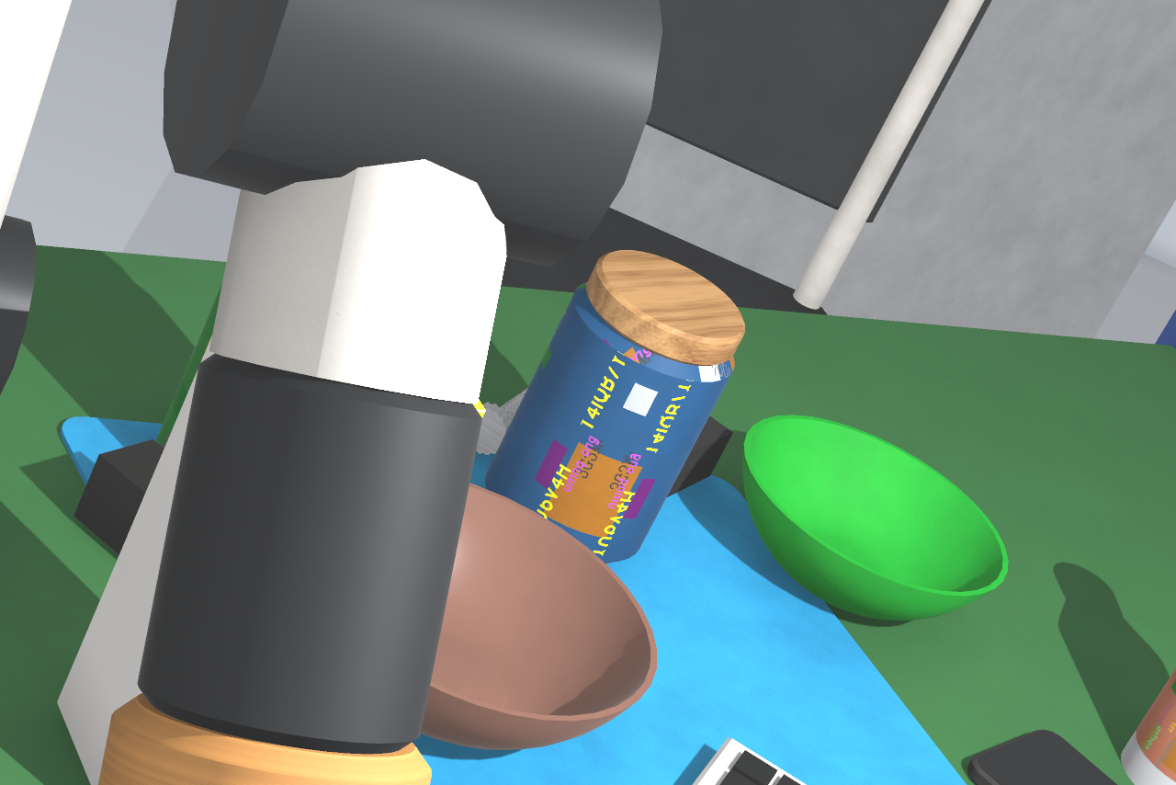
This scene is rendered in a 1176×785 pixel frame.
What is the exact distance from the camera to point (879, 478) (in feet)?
4.603

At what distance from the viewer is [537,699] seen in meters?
1.139

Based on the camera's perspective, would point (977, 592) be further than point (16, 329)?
Yes

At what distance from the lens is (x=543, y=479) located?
124.1cm

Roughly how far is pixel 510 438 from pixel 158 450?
0.193 metres

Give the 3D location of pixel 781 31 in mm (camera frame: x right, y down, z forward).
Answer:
(174, -324, 2472)

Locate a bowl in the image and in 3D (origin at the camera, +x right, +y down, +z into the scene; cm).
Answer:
[866,521], at (14.2, 6.6, 139.7)

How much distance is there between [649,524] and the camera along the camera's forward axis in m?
1.268

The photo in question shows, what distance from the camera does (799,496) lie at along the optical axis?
138.7cm

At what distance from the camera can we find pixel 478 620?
116.9cm

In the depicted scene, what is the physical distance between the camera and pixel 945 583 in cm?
136.3

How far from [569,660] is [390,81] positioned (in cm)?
63.5

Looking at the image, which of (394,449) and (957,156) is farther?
(957,156)

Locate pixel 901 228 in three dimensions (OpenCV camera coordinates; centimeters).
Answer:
(33.9, -17.7, 297.8)

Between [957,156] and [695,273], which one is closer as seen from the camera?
[695,273]

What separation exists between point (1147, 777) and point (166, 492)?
560mm

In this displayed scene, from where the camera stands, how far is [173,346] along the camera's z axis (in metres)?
1.278

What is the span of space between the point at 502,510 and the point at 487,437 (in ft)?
0.424
